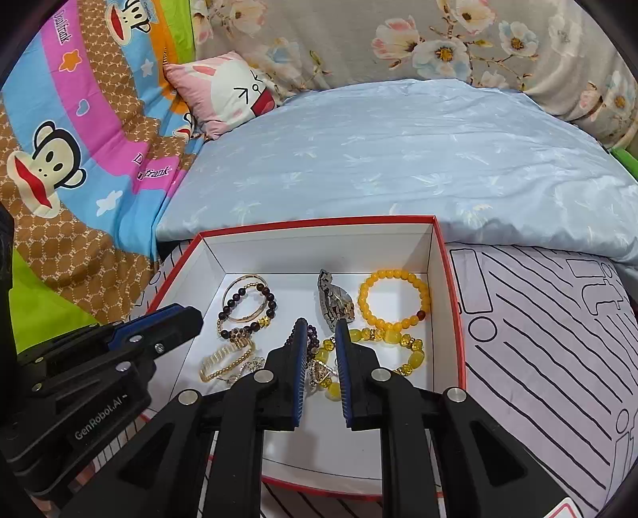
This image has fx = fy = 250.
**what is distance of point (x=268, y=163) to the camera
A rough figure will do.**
381 millimetres

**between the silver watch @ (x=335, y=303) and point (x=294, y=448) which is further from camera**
The silver watch @ (x=335, y=303)

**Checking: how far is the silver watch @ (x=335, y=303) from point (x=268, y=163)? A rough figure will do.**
287 millimetres

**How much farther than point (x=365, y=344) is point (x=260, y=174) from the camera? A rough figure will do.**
174 millimetres

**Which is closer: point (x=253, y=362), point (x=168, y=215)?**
Point (x=253, y=362)

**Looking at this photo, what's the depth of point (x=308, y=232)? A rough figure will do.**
208 millimetres

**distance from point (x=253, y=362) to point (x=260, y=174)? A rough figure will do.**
280 millimetres

